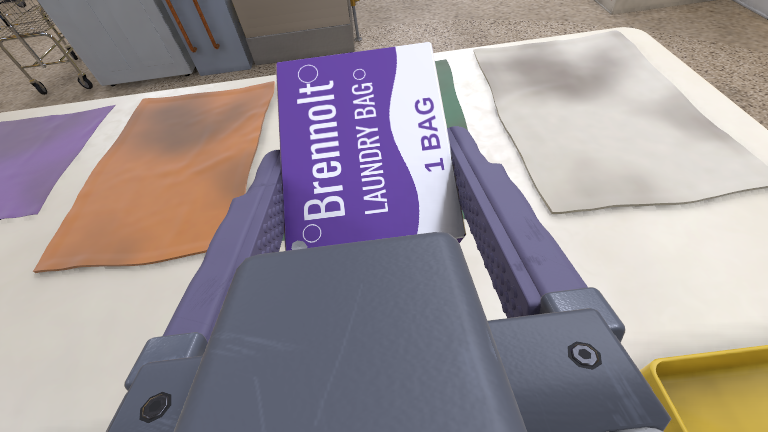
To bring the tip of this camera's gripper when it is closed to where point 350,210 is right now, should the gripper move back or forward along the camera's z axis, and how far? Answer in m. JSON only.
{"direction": "back", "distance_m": 0.028}

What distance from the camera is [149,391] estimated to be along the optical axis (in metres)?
0.060

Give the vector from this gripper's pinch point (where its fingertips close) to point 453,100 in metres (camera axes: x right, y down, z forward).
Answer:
(0.133, -0.182, 0.504)

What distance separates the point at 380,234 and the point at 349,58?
77mm

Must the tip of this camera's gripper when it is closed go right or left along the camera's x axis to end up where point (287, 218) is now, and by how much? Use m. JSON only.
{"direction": "left", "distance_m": 0.029}

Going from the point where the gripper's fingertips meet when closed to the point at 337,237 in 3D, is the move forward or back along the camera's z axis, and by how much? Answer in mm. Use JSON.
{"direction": "back", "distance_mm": 31}

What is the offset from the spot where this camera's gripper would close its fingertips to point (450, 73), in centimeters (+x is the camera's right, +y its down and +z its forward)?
(13.9, -25.4, 56.3)

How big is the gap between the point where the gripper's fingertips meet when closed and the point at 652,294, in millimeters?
400

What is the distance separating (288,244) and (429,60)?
0.308 ft

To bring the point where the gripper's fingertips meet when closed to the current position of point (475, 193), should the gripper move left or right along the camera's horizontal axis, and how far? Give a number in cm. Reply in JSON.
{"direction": "right", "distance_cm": 3.6}

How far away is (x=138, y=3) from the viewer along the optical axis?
2.330m

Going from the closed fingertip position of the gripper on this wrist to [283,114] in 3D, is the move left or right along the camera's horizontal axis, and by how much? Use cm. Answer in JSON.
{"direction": "left", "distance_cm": 3.3}

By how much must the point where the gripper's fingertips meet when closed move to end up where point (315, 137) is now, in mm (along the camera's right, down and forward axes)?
(-20, -4, -20)

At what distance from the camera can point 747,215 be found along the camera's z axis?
0.457 m

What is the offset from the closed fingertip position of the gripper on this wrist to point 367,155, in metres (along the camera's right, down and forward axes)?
(0.001, 0.004, -0.023)

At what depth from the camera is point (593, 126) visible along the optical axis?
0.585 metres

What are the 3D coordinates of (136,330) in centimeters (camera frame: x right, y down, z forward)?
(-29.2, 13.5, 43.6)

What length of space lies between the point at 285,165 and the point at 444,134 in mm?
63

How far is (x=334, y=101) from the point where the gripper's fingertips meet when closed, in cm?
2.8

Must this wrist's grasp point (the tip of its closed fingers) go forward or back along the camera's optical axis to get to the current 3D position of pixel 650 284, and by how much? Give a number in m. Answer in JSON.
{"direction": "forward", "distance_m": 0.245}
